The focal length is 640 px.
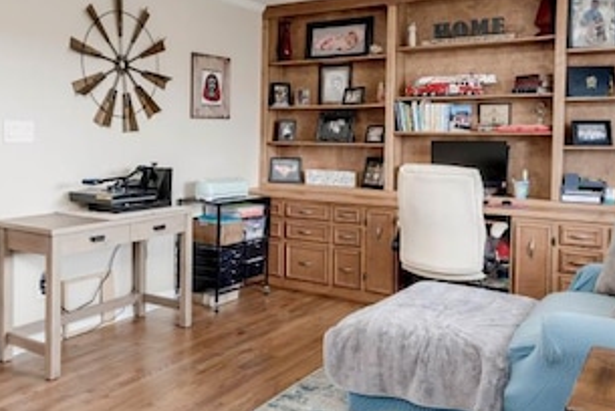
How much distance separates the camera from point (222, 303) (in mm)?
4767

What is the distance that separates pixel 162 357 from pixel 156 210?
0.85 meters

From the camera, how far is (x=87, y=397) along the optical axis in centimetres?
306

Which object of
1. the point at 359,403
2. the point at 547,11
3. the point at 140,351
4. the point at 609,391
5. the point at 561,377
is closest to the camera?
the point at 609,391

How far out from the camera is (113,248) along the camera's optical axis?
4.18m

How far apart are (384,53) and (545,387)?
3258 mm

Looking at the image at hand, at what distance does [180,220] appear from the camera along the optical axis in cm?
406

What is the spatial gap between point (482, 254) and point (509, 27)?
1955mm

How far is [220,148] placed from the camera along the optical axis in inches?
206

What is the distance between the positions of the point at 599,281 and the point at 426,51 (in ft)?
7.67

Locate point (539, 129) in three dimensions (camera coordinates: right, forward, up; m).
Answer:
(1.55, 4.67, 0.54)

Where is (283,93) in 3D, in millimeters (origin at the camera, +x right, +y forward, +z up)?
(-226, 5694, 1002)

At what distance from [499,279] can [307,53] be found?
2.44 m

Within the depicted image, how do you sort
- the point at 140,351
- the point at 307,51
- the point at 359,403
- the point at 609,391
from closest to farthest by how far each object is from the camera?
the point at 609,391 < the point at 359,403 < the point at 140,351 < the point at 307,51

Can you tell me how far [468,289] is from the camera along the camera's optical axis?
3.56m

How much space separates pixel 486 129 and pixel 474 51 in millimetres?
635

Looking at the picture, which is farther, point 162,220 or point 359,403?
point 162,220

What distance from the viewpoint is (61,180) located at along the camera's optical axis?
12.4ft

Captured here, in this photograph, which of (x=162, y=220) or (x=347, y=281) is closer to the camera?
(x=162, y=220)

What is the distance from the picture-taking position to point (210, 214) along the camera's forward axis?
4683 millimetres

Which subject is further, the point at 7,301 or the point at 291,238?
the point at 291,238

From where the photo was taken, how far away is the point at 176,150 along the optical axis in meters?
4.72

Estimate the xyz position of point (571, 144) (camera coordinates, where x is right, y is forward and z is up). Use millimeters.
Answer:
(1728, 4609, 436)
